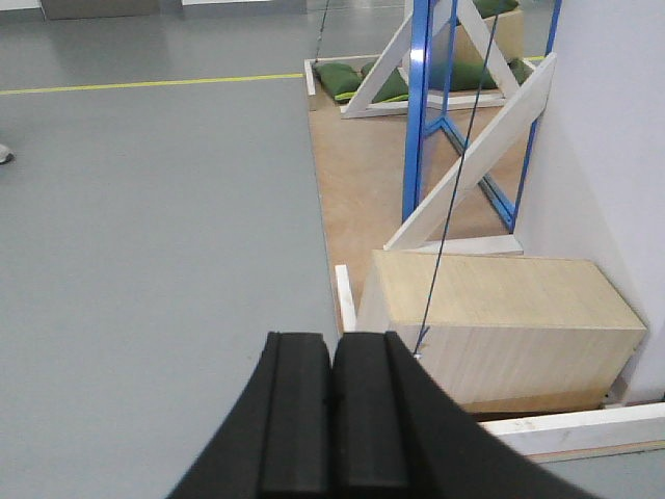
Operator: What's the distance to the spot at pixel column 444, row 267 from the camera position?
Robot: 3.5 feet
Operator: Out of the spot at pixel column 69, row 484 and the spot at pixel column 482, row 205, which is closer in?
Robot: The spot at pixel column 69, row 484
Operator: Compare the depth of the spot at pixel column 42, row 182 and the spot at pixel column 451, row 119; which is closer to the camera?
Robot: The spot at pixel column 42, row 182
